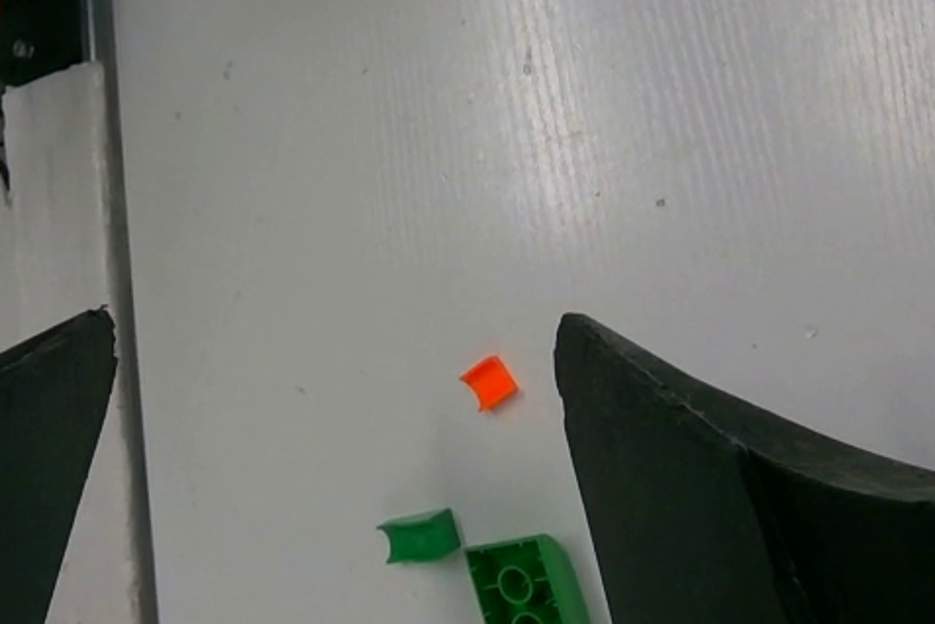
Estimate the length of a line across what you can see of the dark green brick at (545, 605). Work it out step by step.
True size ≈ 3.6 cm
Endpoints: (486, 623), (580, 596)
Size in pixels = √((580 - 486)² + (623 - 596)²) = 98 px
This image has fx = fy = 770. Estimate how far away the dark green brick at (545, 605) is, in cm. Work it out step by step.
Distance from the camera = focal length · true size / size in pixels = 770 · 3.6 / 98 = 28.3 cm
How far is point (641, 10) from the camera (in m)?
0.282
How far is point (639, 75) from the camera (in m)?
0.282
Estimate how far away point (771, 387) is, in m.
0.253
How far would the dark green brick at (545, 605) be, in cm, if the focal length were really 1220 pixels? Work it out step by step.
Distance from the camera = focal length · true size / size in pixels = 1220 · 3.6 / 98 = 44.8 cm
